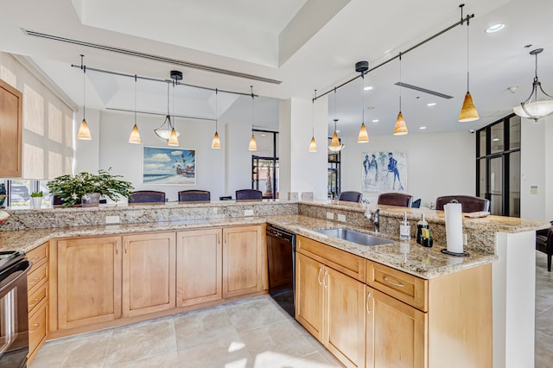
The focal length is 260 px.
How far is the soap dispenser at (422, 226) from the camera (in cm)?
187.4
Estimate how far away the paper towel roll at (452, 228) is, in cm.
159.5
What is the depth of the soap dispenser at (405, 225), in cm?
201.0
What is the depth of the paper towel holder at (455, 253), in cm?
157.4
